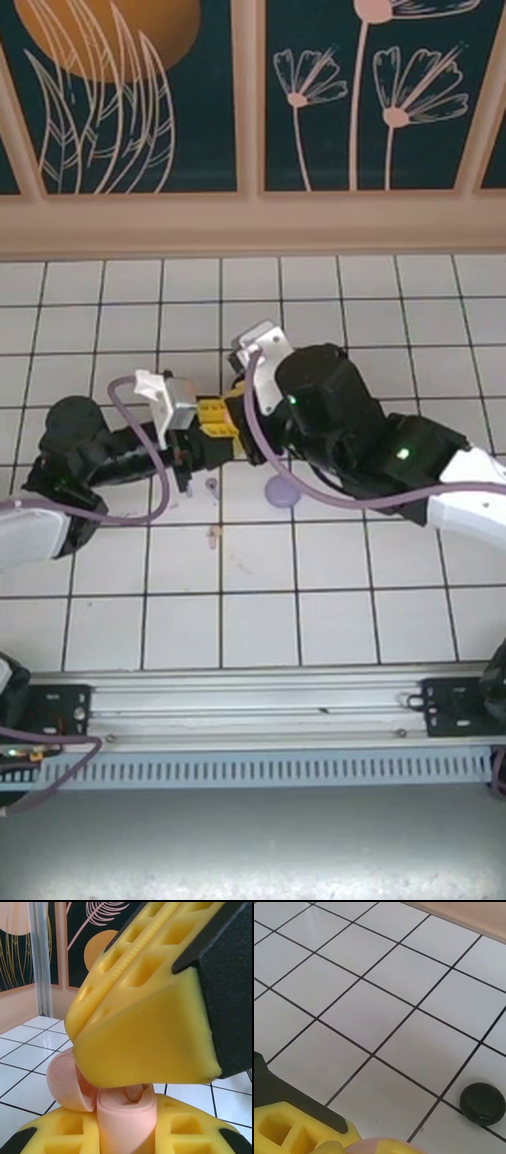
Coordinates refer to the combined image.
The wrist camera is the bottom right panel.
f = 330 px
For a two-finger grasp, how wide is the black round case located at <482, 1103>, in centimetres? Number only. 4.9
